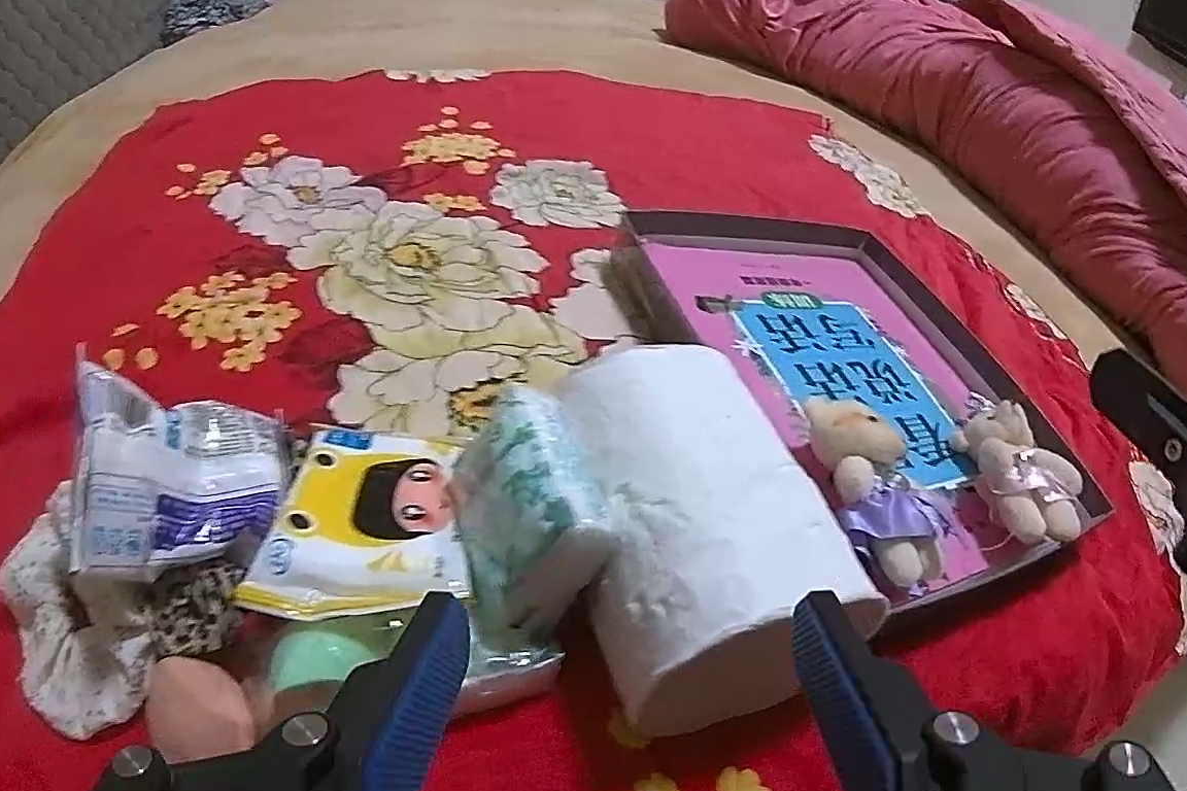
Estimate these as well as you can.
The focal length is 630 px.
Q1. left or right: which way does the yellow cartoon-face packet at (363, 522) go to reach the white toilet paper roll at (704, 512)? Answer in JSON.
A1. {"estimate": "right"}

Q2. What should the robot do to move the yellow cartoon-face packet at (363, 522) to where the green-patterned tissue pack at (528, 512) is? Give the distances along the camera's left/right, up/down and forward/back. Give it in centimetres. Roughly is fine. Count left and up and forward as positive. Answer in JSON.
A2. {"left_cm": -6, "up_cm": 1, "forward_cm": -2}

